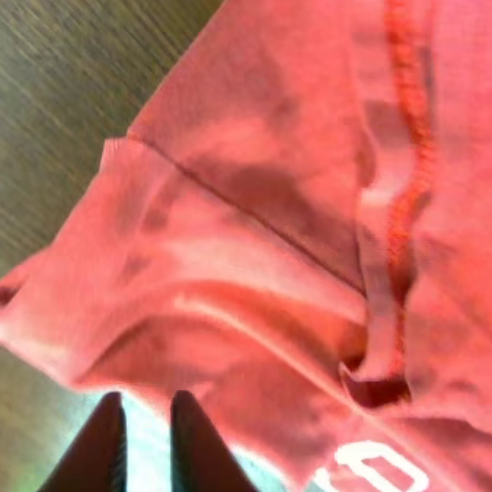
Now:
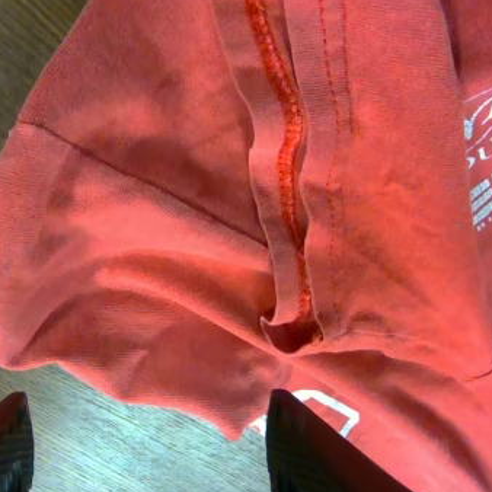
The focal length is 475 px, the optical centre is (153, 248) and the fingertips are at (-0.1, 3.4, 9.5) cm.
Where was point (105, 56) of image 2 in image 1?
[226, 73]
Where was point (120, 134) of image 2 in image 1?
[226, 159]
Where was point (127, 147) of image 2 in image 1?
[232, 173]
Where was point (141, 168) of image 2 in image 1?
[244, 197]
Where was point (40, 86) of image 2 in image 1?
[155, 102]
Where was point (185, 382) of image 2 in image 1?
[251, 422]
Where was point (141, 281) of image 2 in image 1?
[218, 312]
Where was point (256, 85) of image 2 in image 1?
[386, 122]
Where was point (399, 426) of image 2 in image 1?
out of view
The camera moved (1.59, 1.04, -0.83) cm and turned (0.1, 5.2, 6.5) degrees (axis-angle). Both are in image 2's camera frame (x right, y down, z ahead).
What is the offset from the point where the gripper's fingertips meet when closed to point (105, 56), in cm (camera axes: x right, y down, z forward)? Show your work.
In image 1: (226, 73)
Lens distortion: small
Corrected for the turn = (226, 73) rotated by (-0.1, -5.2, -6.5) degrees = (162, 71)
Shift in x = 162 - 105 = 57 px
Pixels from centre = 162 - 153 = 9 px
Depth = (focal length * move right - pixels from centre * move ahead) / shift = (475 * 1.59 - 9 * (-0.83)) / 57 = (755.25 - (-7.47)) / 57 = 762.72 / 57 = 13.4 cm
Right of the camera = (x - centre x) * depth / focal length = (105 - 153) * 13.4 / 475 = -1.4 cm
Down from the camera = (y - centre y) * depth / focal length = (56 - 248) * 13.4 / 475 = -5.4 cm
From the fingertips = (right, down, depth) - fingertips = (-1.4, -5.4, 13.4) - (-0.1, 3.4, 9.5) = (-1.3, -8.8, 3.9) cm
Between the fingers? no
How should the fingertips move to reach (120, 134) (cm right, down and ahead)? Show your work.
In image 1: (226, 159)
Lens distortion: small
Corrected for the turn = (226, 159) rotated by (-0.1, -5.2, -6.5) degrees = (172, 155)
Shift in x = 172 - 120 = 52 px
Pixels from centre = 172 - 153 = 19 px
Depth = (focal length * move right - pixels from centre * move ahead) / shift = (475 * 1.59 - 19 * (-0.83)) / 52 = (755.25 - (-15.77)) / 52 = 771.02 / 52 = 14.8 cm
Right of the camera = (x - centre x) * depth / focal length = (120 - 153) * 14.8 / 475 = -1.0 cm
Down from the camera = (y - centre y) * depth / focal length = (134 - 248) * 14.8 / 475 = -3.6 cm
From the fingertips = (right, down, depth) - fingertips = (-1.0, -3.6, 14.8) - (-0.1, 3.4, 9.5) = (-0.9, -7.0, 5.3) cm
Between the fingers? no
